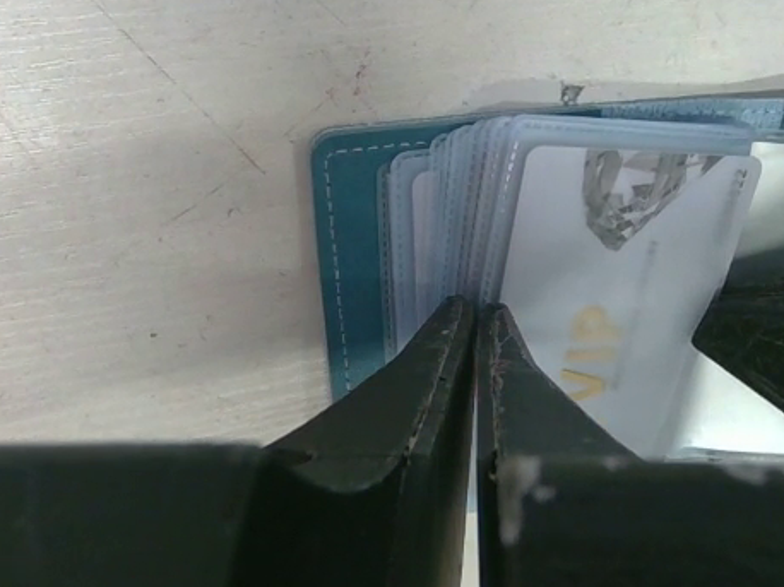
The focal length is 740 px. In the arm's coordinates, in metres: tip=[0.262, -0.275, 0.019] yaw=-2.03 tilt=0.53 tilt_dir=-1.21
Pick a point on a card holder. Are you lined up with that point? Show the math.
Card holder: pixel (353, 216)
Spot straight below the gripper: (454, 282)
Error right in the image ≈ -0.020 m
Error up in the image ≈ 0.021 m
Image right, in the arm's axes = (cos(yaw), sin(yaw)) = (cos(-2.03), sin(-2.03)) = (-0.443, -0.896)
Image up, in the arm's axes = (-sin(yaw), cos(yaw)) = (0.896, -0.443)
Move = error right * image right + error up * image up = -0.020 * (-0.443, -0.896) + 0.021 * (0.896, -0.443) = (0.028, 0.009) m
New position = tip + move = (0.262, -0.275) + (0.028, 0.009) = (0.290, -0.266) m
Distance to move = sqrt(0.028^2 + 0.009^2) = 0.029 m
Lined up (within 0.02 m)? 0.029 >= 0.02, so no
